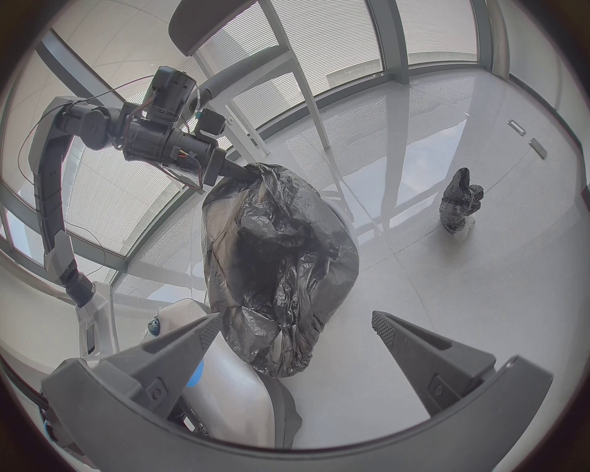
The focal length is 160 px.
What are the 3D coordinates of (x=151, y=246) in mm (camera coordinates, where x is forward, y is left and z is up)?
(1062, 1210, -84)

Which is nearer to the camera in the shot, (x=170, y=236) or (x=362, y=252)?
(x=362, y=252)

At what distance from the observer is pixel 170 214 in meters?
1.026

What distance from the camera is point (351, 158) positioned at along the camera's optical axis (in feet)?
1.839

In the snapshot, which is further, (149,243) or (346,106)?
(149,243)

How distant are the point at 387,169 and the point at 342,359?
601mm

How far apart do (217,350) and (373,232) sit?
0.463 m

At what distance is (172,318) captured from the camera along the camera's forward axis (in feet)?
0.909

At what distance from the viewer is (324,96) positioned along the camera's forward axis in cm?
73.5

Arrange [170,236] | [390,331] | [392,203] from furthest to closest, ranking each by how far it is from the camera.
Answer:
1. [170,236]
2. [392,203]
3. [390,331]

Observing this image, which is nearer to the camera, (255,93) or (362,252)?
(362,252)

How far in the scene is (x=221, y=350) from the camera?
0.737 feet

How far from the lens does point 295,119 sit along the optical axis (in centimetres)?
81.0

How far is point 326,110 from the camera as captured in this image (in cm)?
76.7

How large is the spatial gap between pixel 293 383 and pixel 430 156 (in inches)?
33.81

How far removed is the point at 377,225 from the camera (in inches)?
16.82

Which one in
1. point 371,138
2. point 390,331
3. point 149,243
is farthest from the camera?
point 149,243

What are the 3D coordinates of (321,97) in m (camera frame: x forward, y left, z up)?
(0.741, -0.159, 0.815)

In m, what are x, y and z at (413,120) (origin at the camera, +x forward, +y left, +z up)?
(0.507, -0.530, 0.516)

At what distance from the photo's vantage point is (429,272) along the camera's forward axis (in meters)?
0.321

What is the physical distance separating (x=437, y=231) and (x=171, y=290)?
3.909 feet

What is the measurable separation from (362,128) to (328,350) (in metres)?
0.848

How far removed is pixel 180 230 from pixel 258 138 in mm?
744
